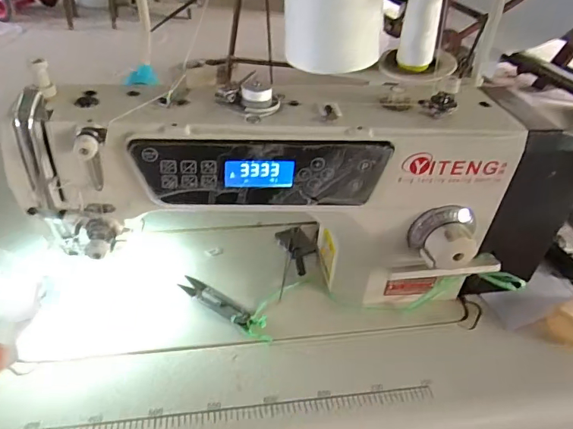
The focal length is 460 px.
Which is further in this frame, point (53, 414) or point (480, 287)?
point (480, 287)

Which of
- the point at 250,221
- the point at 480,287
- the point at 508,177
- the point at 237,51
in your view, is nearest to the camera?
the point at 508,177

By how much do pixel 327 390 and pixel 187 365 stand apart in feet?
0.436

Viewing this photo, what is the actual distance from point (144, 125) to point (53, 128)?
6.7 centimetres

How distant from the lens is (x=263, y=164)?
0.376m

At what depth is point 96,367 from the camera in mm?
425

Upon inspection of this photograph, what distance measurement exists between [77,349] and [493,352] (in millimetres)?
410

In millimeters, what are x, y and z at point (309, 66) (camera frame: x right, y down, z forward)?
(35, -230, 706)

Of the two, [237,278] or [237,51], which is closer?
[237,278]

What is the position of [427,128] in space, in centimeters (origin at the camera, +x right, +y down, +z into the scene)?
(11.8, -7.2, 38.5)

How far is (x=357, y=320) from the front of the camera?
479 mm

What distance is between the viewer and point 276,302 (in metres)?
0.486

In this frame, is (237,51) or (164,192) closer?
(164,192)

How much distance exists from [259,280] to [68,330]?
7.95 inches

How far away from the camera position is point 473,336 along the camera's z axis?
47.1 cm

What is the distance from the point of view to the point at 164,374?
42.1 cm

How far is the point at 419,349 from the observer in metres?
0.459

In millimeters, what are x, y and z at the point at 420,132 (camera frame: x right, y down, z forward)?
(111, -68, 381)

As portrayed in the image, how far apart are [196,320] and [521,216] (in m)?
0.339

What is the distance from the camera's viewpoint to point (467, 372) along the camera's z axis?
0.448 m

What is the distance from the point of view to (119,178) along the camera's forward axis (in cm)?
36.2

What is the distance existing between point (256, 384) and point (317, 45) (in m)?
0.497

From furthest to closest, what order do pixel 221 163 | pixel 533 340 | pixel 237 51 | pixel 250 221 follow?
pixel 237 51, pixel 250 221, pixel 533 340, pixel 221 163
